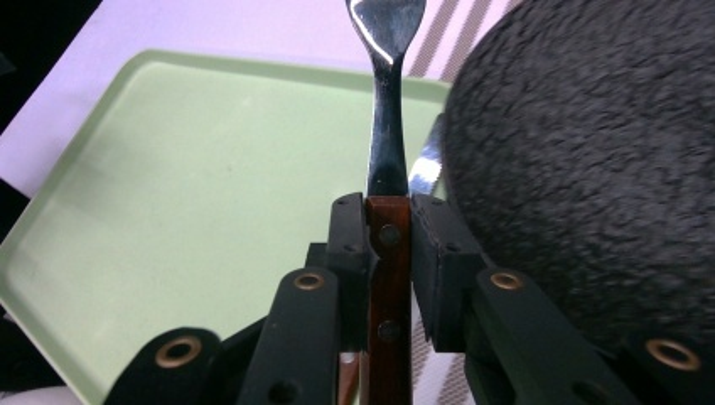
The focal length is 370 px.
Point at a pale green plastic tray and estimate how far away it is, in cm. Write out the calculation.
Position in the image: (177, 213)
Endpoints: (63, 374), (288, 66)
Size in the image = √((288 - 63)² + (374 - 66)²) = 381 px
Real size ≈ 27.1 cm
Depth = focal length · real size / size in the image = 370 · 27.1 / 381 = 26.3 cm
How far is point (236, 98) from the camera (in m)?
0.307
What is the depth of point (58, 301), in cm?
29.6
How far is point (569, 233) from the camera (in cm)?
15.8
